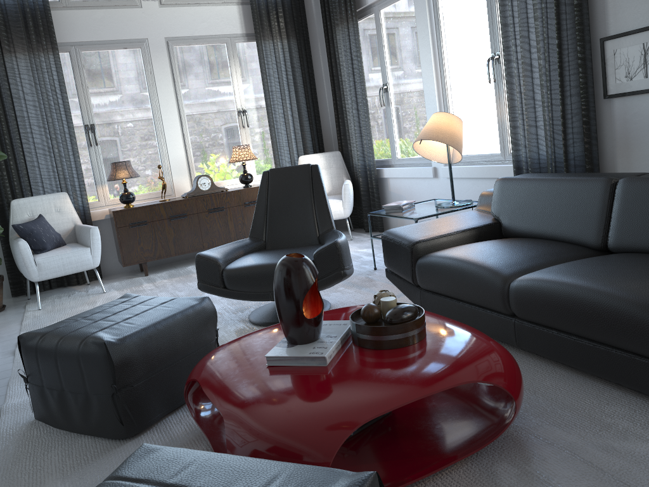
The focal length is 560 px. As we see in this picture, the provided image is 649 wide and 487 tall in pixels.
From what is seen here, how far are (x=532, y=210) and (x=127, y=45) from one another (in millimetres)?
3954

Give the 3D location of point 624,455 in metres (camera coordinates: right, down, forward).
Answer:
(0.80, 0.63, 1.51)

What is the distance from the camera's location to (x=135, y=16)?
16.8 feet

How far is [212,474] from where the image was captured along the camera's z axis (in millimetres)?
1050

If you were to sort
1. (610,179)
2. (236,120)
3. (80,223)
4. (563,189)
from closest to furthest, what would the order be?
(610,179), (563,189), (80,223), (236,120)

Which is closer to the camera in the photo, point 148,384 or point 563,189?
point 148,384

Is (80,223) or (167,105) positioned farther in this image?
(167,105)

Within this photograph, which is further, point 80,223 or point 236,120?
point 236,120

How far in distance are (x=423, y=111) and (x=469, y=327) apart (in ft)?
10.2

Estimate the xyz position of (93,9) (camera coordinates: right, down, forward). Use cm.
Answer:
(-204, -187, 496)

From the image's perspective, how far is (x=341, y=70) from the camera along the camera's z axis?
5.49 metres

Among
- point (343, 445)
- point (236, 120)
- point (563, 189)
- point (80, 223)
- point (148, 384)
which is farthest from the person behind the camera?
point (236, 120)

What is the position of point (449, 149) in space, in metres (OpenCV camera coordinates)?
(0.81, -0.46, 3.62)

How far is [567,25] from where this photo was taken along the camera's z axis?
10.3 ft

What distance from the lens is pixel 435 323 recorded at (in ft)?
6.22

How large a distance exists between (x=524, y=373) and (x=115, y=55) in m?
4.49

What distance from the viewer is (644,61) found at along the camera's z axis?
9.36ft

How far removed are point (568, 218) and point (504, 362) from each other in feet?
3.89

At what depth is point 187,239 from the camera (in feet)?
16.3

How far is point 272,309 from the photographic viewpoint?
10.4ft

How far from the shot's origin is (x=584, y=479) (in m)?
1.43

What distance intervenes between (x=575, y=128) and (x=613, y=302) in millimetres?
1752

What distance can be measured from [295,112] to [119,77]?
169 centimetres
